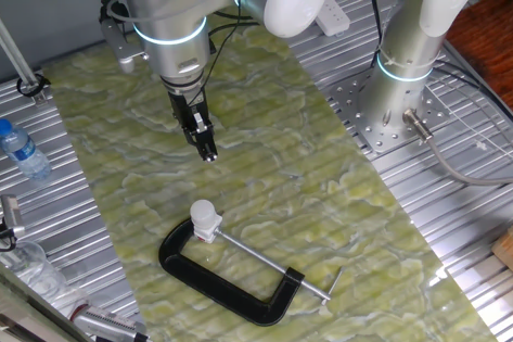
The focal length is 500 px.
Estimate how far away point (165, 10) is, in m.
0.63
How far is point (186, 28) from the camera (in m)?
0.67
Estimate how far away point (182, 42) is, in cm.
69.1
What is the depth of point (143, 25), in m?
0.66
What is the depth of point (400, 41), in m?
1.00
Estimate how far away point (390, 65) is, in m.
1.06
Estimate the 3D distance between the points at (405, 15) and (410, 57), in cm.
9.1
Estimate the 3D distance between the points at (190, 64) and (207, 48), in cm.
3.9
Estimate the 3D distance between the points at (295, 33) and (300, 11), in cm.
3.6
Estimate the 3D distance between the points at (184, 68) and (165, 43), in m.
0.05
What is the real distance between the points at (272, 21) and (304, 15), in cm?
4.5
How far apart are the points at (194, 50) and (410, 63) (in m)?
0.51
